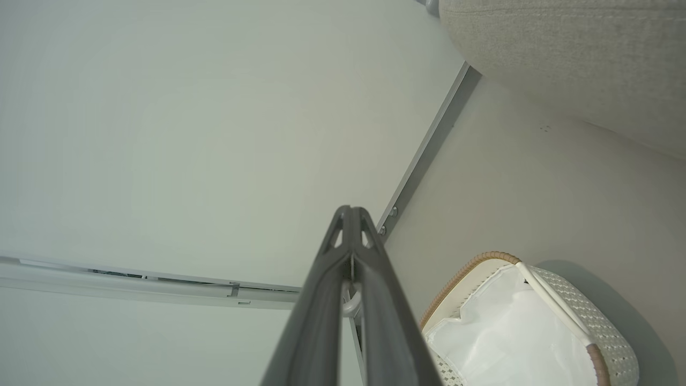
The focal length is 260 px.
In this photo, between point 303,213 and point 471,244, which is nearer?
point 471,244

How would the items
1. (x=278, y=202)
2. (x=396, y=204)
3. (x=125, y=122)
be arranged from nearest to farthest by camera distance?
(x=125, y=122) → (x=278, y=202) → (x=396, y=204)

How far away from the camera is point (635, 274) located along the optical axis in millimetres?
366

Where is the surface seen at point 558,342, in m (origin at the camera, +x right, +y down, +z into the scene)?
(0.330, 0.201, 0.391)

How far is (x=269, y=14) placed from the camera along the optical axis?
22.36 inches

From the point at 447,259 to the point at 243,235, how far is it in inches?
26.06

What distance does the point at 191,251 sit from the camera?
35.84 inches

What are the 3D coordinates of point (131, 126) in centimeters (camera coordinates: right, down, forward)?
(-52.9, -21.2, 63.5)

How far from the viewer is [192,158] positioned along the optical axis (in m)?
0.717

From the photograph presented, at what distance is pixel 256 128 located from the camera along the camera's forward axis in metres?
0.706

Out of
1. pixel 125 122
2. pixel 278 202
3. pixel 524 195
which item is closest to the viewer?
pixel 524 195

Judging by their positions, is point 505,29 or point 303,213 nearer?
point 505,29

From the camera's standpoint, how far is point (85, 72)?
550mm

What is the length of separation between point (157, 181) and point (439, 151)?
856mm

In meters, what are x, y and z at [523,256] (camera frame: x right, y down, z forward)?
(0.368, 0.091, 0.536)

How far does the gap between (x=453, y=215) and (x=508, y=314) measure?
12.54 inches

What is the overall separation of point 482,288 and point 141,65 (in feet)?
2.817

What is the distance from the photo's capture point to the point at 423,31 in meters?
0.630

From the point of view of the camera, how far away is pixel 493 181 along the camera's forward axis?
0.641 metres

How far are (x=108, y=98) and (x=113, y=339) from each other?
0.634 meters

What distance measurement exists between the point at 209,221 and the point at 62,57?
51.5 centimetres

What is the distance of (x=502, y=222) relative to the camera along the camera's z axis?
23.57 inches

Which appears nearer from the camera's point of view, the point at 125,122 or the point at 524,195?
the point at 524,195
